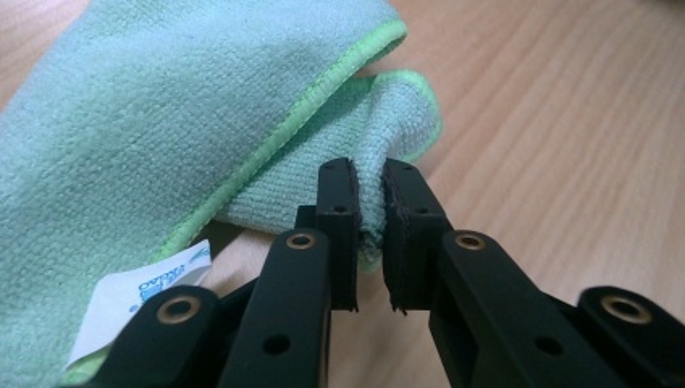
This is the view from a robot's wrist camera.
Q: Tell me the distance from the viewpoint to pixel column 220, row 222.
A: 4.8 inches
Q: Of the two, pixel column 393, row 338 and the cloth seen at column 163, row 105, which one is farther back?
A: pixel column 393, row 338
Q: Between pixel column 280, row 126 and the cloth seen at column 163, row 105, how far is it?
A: 1.2 inches
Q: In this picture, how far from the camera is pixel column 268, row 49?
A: 4.3 inches
